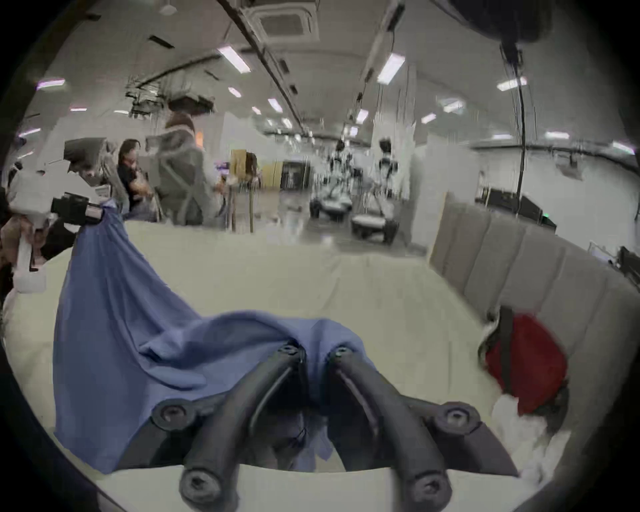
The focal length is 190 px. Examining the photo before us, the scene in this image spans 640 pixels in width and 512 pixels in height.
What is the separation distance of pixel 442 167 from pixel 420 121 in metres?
4.101

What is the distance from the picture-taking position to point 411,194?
2797 mm

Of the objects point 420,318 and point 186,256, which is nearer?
point 420,318

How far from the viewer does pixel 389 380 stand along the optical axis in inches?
11.50

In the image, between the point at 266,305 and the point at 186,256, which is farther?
the point at 186,256

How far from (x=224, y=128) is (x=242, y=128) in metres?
0.934

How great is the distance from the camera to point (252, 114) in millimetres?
5599

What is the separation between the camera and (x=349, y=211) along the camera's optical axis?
373.6 cm

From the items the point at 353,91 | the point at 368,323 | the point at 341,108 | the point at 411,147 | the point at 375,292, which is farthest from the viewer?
the point at 341,108

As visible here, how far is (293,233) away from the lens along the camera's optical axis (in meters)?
2.629

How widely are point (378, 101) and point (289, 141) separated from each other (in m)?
3.539

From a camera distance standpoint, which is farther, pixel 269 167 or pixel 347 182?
pixel 269 167

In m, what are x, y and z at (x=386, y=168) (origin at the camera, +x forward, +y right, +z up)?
(2.321, 0.902, 1.196)

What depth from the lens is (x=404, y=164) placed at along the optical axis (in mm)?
2969

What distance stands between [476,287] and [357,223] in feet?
7.421

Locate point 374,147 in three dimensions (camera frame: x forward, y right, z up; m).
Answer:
(4.725, 1.545, 3.115)

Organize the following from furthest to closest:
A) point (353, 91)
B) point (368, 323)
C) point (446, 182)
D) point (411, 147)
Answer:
point (353, 91) > point (411, 147) > point (446, 182) > point (368, 323)

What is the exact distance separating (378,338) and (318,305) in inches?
6.90

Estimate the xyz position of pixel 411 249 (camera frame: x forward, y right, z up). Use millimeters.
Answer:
(2710, 1413, 111)

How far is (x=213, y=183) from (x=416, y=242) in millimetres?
2755

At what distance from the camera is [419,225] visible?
260.0 cm

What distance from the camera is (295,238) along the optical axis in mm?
2436

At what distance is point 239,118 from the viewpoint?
5.576m
